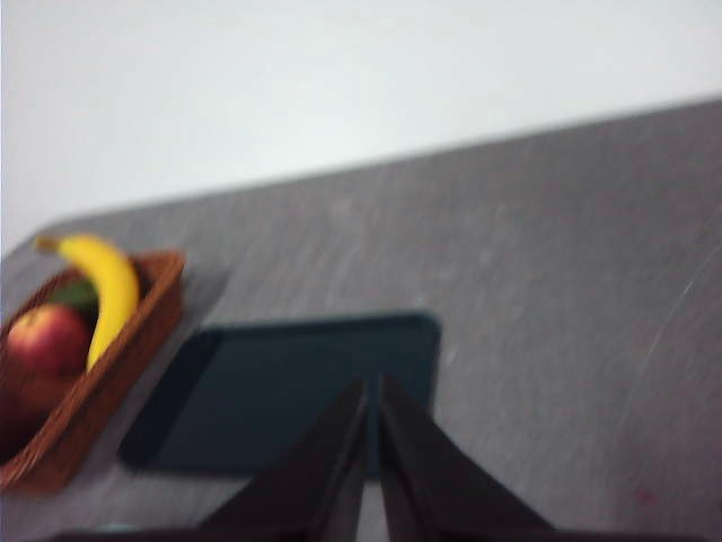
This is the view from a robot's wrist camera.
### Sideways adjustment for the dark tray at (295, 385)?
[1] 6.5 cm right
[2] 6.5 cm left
[2]

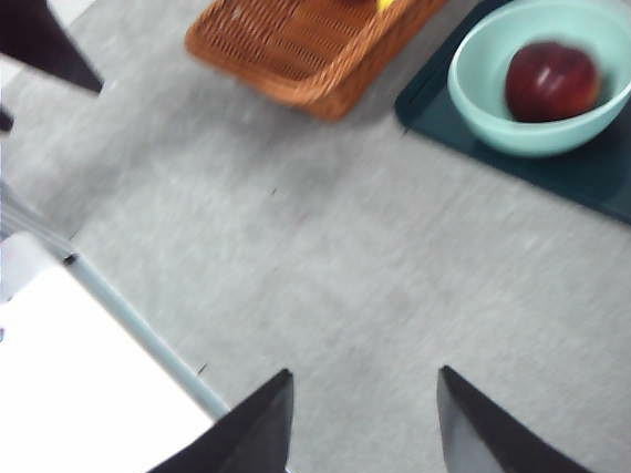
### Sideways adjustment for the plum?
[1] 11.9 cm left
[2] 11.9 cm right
[2]

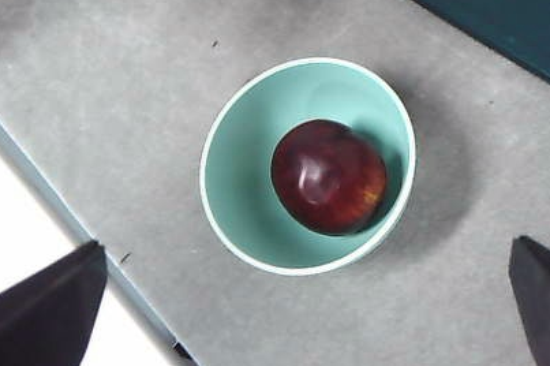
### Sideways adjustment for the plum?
1.1 cm right

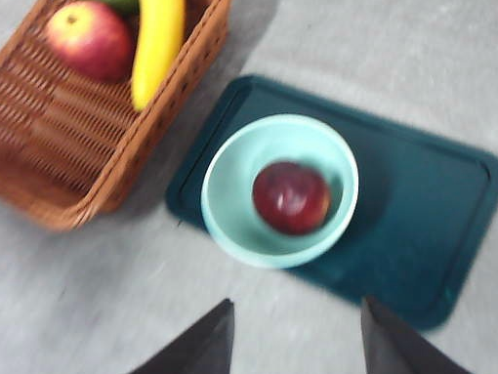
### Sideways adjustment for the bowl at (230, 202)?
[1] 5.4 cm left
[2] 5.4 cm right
[1]

